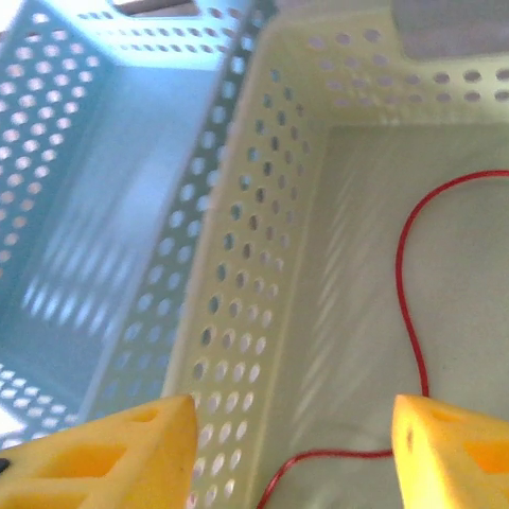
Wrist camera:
Pushed sideways the long way to the frame's border, which border does the blue basket at pixel (87,151) hit, left or right?
Answer: Right
Would nudging the camera rightward bring the blue basket at pixel (87,151) closer to the middle of the view?
Answer: No
